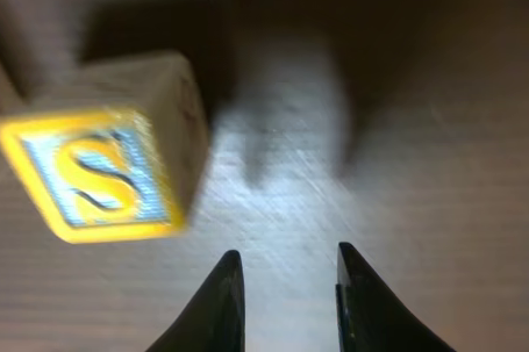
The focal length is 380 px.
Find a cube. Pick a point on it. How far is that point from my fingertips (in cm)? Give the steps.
Where the fingertips would meet: pixel (277, 279), depth ≈ 9.5 cm
Cube: pixel (105, 149), depth ≈ 6.9 cm
Forward = object depth − fingertip depth = 6.9 − 9.5 = -2.6 cm
Right of the fingertips ≈ -3.2 cm
Down from the fingertips ≈ -3.3 cm
Total distance = √(forward² + right² + down²) = √((-2.6)² + (-3.2)² + (-3.3)²) = 5.3 cm
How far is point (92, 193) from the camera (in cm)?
7.4
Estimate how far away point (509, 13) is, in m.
0.083
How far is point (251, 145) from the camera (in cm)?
10.3
